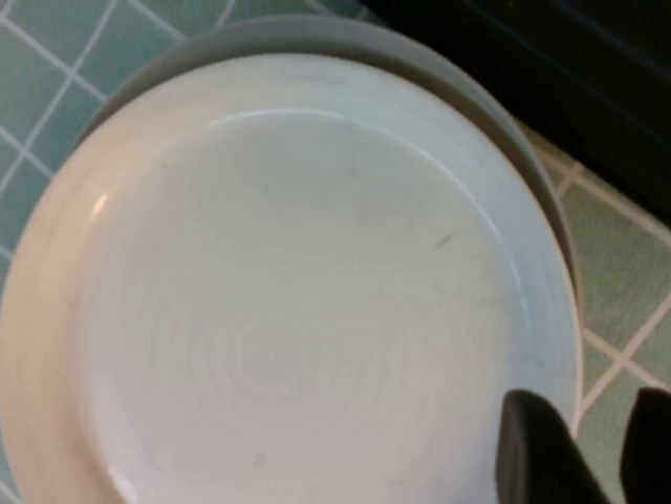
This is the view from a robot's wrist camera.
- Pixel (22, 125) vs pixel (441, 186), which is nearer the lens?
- Pixel (441, 186)
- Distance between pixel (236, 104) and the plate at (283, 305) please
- 0.074 m
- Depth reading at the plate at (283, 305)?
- 0.234 m
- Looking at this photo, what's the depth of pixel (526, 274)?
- 0.206 m
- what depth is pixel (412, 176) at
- 0.221 m
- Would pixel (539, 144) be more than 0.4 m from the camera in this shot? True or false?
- False
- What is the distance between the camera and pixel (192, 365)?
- 0.242 m
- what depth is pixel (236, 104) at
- 0.227 m
